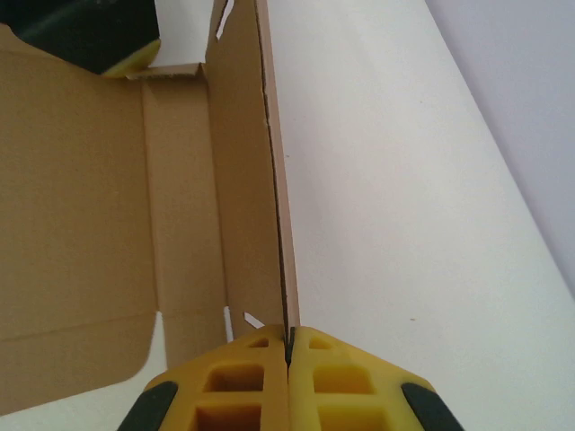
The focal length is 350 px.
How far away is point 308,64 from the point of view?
0.299 metres

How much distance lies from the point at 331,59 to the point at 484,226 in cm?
24.6

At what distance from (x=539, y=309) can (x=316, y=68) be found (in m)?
0.377

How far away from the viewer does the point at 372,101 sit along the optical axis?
33.2 cm

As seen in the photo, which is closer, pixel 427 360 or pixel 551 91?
pixel 427 360

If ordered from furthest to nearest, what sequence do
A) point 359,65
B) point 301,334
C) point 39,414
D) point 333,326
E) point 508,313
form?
point 508,313
point 359,65
point 333,326
point 39,414
point 301,334

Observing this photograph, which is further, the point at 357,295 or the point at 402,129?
the point at 402,129

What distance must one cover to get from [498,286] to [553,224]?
15.2 cm

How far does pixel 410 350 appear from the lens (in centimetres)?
28.8

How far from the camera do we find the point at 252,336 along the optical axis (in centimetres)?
8.4

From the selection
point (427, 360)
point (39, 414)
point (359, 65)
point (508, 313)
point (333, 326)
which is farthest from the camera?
point (508, 313)

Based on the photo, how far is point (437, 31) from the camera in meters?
0.427

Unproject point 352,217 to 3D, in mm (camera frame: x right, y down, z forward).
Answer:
(51, 2, 287)

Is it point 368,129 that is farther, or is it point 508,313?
point 508,313

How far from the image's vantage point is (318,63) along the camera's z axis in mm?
305

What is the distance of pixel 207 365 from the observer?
0.232 ft

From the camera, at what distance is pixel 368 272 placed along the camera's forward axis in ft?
0.928

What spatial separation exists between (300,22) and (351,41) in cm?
5.9

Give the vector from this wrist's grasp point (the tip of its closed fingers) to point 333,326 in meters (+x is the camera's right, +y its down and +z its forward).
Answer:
(0.031, 0.045, 0.161)

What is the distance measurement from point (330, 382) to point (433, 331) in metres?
0.272

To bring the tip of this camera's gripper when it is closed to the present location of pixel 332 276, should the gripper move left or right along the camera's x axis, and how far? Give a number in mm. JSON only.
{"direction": "right", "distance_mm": 32}

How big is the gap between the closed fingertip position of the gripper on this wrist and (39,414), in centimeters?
14.6

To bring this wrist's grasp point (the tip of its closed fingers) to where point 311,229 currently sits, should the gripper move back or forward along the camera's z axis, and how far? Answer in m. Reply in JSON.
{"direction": "forward", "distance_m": 0.169}

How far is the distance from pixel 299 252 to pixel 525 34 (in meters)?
0.358

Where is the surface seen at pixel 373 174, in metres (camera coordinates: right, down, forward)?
(0.074, -0.036, 0.311)

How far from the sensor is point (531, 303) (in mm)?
403

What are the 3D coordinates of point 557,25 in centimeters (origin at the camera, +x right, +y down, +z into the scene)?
(27.4, -19.4, 35.7)
